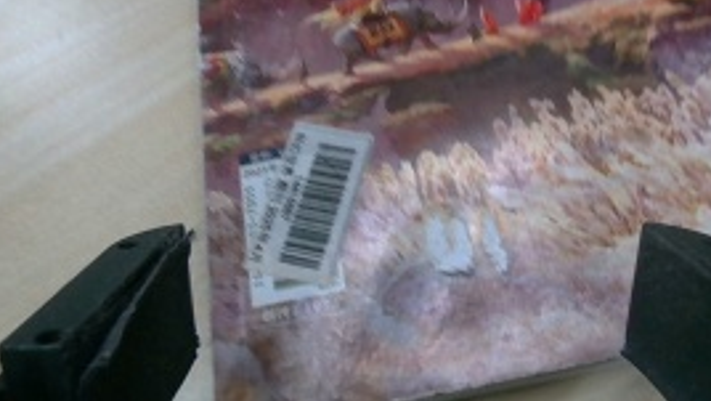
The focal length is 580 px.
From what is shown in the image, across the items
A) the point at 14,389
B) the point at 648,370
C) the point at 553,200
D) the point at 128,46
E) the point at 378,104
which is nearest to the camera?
the point at 14,389

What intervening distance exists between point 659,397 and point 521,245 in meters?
0.04

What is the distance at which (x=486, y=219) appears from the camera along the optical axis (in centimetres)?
11.1

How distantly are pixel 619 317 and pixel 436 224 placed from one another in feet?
0.12

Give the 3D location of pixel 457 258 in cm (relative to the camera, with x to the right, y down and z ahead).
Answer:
(1.9, 1.1, 10.7)

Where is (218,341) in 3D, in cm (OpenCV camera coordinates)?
(-2.4, 2.5, 10.1)

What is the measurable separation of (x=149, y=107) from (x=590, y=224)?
116 millimetres

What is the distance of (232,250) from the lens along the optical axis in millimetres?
116

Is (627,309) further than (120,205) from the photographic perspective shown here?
No

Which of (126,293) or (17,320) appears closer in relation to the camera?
(126,293)

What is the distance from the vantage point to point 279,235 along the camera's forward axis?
0.388 feet

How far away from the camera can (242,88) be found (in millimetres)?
149

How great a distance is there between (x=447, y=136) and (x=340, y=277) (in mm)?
41

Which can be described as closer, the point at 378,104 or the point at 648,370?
the point at 648,370

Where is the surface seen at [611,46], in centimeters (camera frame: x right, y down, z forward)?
(6.1, -3.7, 13.7)

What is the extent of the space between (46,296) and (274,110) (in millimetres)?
68

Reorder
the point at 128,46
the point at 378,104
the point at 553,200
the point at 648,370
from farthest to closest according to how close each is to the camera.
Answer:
the point at 128,46 → the point at 378,104 → the point at 553,200 → the point at 648,370

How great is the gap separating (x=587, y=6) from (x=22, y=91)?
15.7 cm

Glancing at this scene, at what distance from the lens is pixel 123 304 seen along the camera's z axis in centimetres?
7.3

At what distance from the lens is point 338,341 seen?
0.329 feet

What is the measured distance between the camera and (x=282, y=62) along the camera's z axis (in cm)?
15.3

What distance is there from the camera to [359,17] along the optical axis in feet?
0.52

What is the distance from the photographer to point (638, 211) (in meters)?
0.11
